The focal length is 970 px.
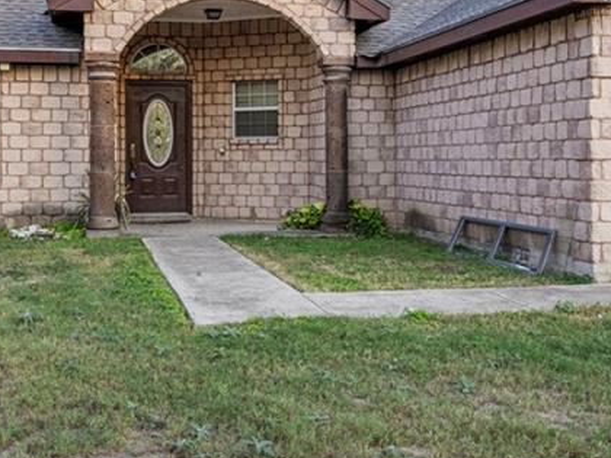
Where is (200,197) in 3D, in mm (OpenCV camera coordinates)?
(-1873, -597, 17587)

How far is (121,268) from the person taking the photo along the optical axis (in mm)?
10532

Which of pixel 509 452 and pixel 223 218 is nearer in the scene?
pixel 509 452

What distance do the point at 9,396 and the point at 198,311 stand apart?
2479 mm

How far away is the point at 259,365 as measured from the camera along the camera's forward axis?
5.93 m

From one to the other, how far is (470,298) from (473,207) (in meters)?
4.14

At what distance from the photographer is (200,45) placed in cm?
1735

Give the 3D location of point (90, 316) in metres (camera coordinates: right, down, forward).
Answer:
(-1.62, 0.65, 7.63)

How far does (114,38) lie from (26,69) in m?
1.73

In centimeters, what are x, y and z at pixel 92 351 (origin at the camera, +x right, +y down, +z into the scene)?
(-135, 76, 641)

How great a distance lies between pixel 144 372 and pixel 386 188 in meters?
9.96

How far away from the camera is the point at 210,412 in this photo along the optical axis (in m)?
5.05

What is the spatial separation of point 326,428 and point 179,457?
2.27ft

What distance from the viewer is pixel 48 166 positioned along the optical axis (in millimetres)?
15189

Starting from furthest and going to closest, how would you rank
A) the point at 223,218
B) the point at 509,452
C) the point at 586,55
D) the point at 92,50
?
the point at 223,218 > the point at 92,50 > the point at 586,55 > the point at 509,452

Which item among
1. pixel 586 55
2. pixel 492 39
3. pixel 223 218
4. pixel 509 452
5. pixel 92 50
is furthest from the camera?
pixel 223 218

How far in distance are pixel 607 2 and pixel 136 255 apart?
6221 mm

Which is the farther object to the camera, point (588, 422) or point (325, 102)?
point (325, 102)

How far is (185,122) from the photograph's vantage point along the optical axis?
57.3 ft

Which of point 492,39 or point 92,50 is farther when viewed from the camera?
point 92,50

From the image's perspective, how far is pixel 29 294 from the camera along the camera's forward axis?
8796mm

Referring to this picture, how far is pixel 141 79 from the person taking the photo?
17287 mm

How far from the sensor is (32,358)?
6.23 metres
